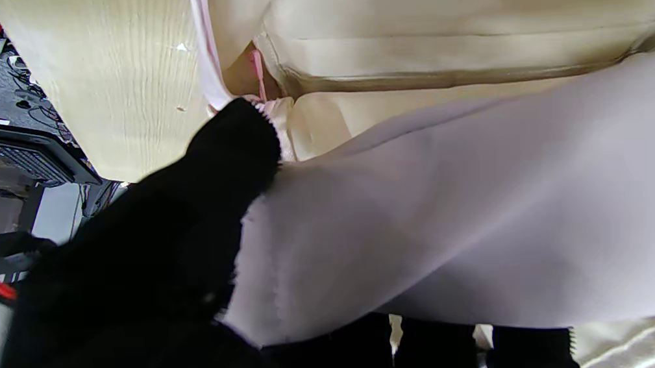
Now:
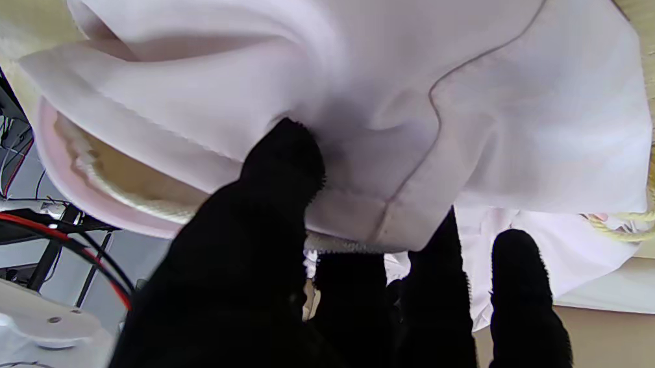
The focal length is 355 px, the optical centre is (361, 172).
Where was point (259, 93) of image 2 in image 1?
out of view
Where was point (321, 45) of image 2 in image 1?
out of view
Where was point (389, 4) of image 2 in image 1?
out of view
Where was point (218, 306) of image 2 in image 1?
on the gripper
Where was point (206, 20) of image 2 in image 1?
out of view
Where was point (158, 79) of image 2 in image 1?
out of view
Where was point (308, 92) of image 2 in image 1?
out of view
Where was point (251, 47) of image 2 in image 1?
out of view
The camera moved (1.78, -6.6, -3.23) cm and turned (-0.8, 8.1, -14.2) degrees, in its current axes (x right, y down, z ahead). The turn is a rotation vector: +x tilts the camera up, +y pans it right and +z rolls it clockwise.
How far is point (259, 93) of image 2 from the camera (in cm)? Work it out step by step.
Match in image 1: out of view, so can't triangulate
Depth by eye ~ 12.4 cm
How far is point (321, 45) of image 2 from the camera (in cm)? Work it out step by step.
Match in image 1: out of view, so can't triangulate
Depth by eye ~ 11.3 cm
